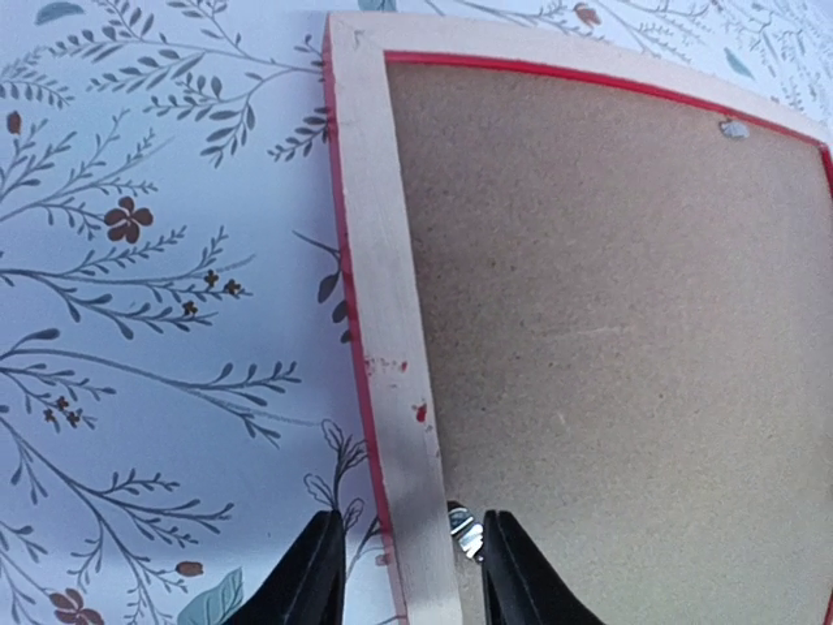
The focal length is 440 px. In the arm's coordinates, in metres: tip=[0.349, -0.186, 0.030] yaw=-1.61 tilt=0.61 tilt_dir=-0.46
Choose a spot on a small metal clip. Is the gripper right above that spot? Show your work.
Small metal clip: at (466, 530)
Going straight down, the gripper lands at: (396, 506)
Offset right in the picture: about 0.022 m
Offset up in the picture: about -0.012 m
Picture right, in the arm's axes = (cos(yaw), sin(yaw)) = (cos(-1.61), sin(-1.61)) = (-0.039, -0.999)
Picture up, in the arm's axes = (-sin(yaw), cos(yaw)) = (0.999, -0.039)
Move = offset right * picture right + offset up * picture up = 0.022 * (-0.039, -0.999) + (-0.012) * (0.999, -0.039) = (-0.013, -0.022) m
Target = tip + move = (0.349, -0.186) + (-0.013, -0.022) = (0.336, -0.208) m
Distance to move = sqrt((-0.013)^2 + (-0.022)^2) = 0.026 m
Lined up (within 0.02 m)? 0.026 >= 0.02, so no
